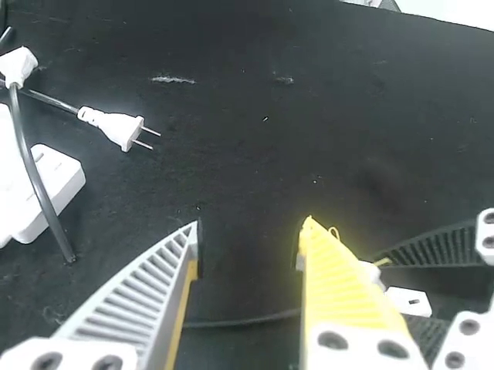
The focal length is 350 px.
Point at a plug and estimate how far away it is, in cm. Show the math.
Position in the image: (120, 127)
Endpoints: (115, 143), (120, 113)
Size in pixels = √((120 − 115)² + (143 − 113)²) = 30 px
True size ≈ 2.1 cm
Distance from the camera = focal length × true size ÷ size in pixels = 350 × 2.1 ÷ 30 = 24.5 cm
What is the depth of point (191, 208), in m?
0.217
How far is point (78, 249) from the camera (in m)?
0.189
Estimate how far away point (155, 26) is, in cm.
32.1
